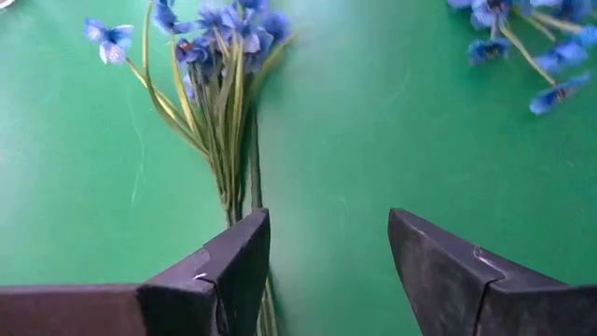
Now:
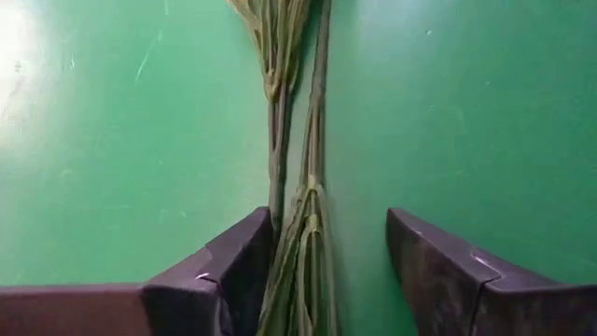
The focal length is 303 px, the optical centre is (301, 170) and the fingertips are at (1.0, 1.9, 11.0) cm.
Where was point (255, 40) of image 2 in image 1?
[210, 167]
